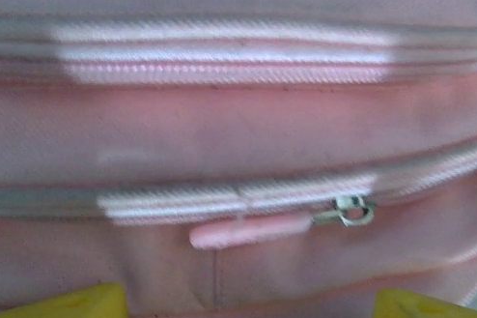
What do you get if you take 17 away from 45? 28
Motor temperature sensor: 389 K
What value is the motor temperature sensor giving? 389 K
find the forward offset of the metal slider seen at 354,211 from the fingertips along the gripper's pointing direction 1.8 cm.
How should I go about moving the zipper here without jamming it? Grip the pull tab and slide gently along the track.
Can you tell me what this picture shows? It is a blurry close-up of pink fabric, probably a bag, with two zippers running across it, a pull tab on the lower one, and yellow gripper tips at the bottom corners.
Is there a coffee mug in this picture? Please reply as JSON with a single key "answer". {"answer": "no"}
